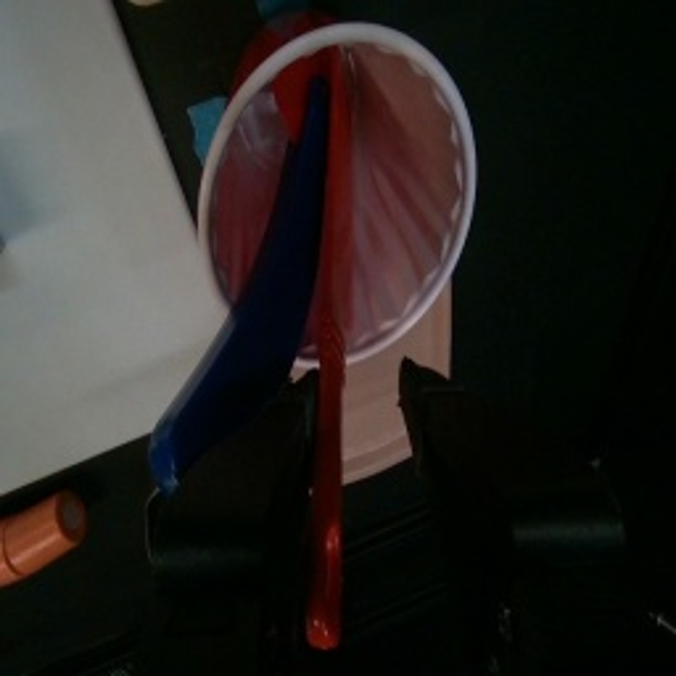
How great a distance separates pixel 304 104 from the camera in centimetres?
17.4

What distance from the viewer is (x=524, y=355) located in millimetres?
376

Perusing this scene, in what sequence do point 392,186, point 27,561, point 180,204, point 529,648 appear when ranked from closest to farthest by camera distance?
point 529,648 → point 392,186 → point 180,204 → point 27,561

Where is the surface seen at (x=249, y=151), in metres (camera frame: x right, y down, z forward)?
(-0.036, -0.056, 0.164)

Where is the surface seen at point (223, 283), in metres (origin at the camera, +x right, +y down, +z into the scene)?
(-0.040, -0.014, 0.140)

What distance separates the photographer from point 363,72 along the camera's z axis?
18.8 centimetres

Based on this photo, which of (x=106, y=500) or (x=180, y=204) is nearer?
(x=180, y=204)

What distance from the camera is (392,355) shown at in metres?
0.323

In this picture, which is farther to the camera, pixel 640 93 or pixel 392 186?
pixel 640 93

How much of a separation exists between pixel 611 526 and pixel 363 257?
0.133m

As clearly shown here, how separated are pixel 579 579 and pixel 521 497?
0.044 ft

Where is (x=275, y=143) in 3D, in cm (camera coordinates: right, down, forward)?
(-2.8, -6.2, 17.6)

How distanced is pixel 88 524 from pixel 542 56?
15.89 inches

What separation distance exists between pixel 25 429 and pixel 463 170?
0.946 ft

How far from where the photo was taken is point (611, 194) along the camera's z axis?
30.5 centimetres

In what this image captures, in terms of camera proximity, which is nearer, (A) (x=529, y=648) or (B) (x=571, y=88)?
(A) (x=529, y=648)

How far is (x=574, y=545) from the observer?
71 mm

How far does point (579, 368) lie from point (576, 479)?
393 millimetres

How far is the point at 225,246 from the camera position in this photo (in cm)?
14.4

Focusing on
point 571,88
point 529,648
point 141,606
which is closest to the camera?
point 529,648

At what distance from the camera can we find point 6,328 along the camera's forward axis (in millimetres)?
227

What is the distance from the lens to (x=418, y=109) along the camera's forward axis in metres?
0.154

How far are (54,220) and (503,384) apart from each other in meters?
0.358
